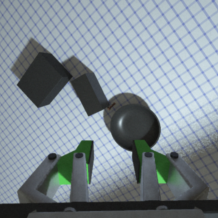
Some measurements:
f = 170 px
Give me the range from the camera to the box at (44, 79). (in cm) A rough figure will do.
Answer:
39 centimetres
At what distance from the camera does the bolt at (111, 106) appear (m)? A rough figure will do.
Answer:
0.39 metres
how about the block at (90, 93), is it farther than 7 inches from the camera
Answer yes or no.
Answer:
yes
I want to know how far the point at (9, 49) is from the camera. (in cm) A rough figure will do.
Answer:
45 centimetres
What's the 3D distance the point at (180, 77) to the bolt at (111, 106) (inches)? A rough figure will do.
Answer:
6 inches
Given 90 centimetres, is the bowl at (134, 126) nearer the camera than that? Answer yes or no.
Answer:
yes
